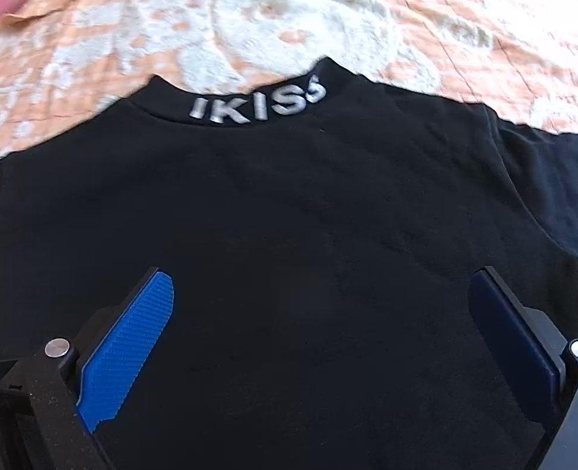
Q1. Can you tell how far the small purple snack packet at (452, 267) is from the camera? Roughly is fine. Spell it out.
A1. Not visible

